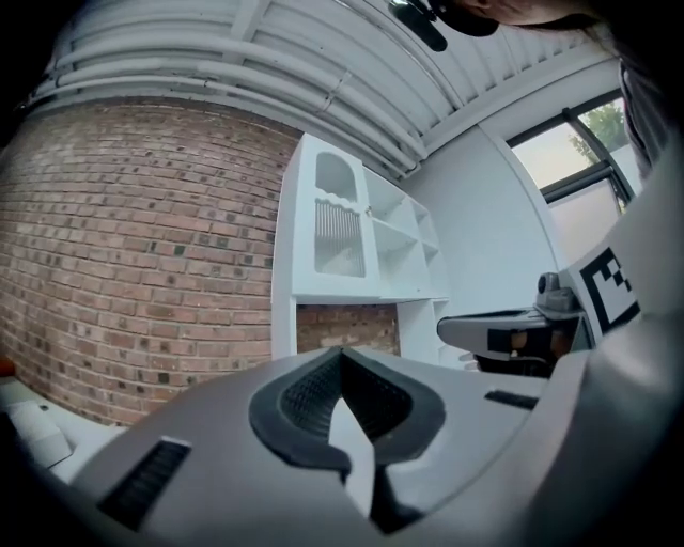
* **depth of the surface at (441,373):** 6.5 cm.
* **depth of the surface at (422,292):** 80.7 cm.
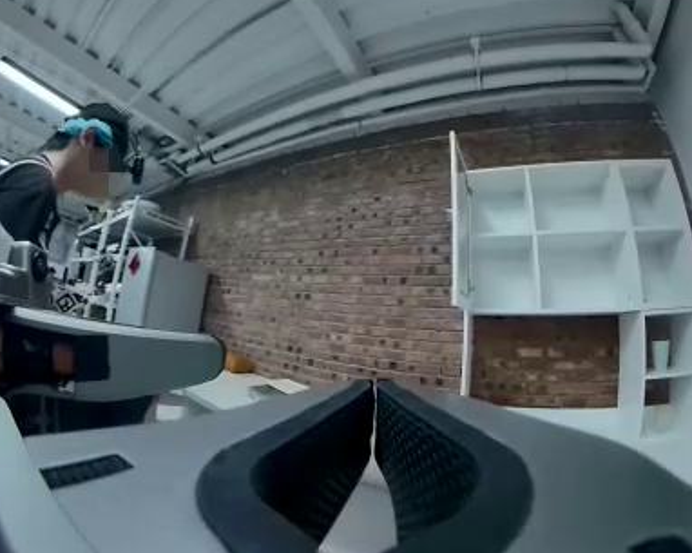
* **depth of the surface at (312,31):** 139.3 cm.
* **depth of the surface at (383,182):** 172.9 cm.
